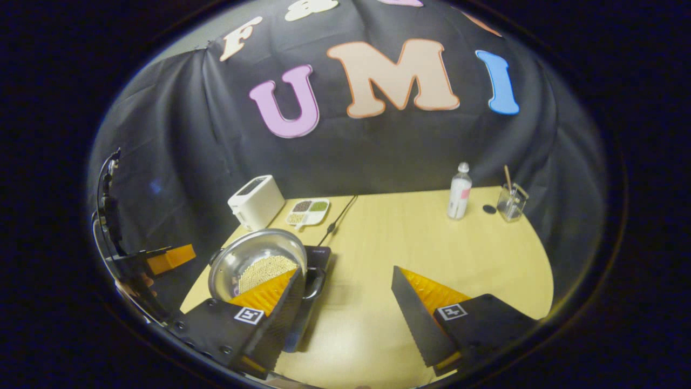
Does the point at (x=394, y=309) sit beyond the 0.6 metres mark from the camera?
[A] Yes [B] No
B
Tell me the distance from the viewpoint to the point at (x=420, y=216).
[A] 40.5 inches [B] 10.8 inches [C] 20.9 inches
C
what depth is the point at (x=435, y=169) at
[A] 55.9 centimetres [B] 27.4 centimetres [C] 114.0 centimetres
A
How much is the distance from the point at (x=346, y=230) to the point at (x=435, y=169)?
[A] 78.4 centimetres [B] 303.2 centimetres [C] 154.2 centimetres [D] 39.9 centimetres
D
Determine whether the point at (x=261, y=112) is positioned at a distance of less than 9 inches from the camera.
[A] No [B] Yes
A
